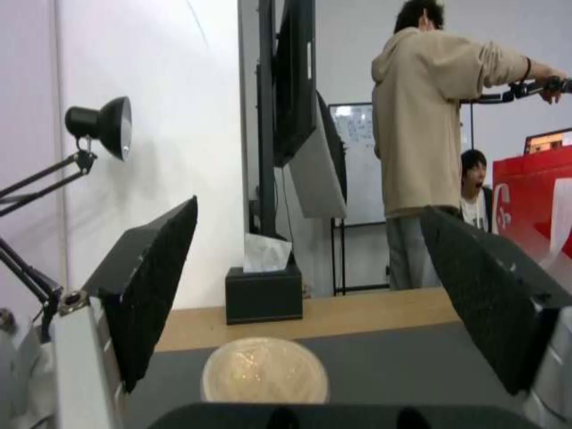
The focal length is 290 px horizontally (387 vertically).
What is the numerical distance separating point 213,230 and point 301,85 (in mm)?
429

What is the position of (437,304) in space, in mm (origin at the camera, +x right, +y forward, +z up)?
(420, 800, -188)

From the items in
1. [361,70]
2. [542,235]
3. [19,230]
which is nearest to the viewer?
[542,235]

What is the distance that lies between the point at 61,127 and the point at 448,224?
1.055m

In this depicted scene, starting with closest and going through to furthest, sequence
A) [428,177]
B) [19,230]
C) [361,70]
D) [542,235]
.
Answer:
1. [542,235]
2. [19,230]
3. [428,177]
4. [361,70]

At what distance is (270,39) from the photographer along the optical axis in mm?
1033

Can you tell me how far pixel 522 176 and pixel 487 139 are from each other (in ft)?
11.068

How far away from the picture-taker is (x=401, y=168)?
1.356 metres

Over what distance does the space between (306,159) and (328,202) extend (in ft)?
0.898

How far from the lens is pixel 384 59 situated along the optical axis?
4.814ft

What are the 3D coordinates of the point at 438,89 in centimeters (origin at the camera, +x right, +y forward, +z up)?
(68.6, 130.3, 42.4)

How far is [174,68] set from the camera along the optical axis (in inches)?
34.91

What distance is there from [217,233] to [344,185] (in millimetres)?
1354

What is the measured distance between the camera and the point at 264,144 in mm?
1040

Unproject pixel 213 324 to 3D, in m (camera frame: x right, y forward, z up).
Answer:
(-0.189, 0.751, -0.214)

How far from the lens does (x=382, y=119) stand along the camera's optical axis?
4.949ft

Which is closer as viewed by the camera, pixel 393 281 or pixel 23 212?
pixel 23 212

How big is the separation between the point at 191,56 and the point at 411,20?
121.1 centimetres

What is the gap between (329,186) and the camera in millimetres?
1963

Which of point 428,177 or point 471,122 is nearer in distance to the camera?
point 428,177

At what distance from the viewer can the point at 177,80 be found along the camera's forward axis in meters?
0.888

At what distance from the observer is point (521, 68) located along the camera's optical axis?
1.189 metres

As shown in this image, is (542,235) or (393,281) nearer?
(542,235)
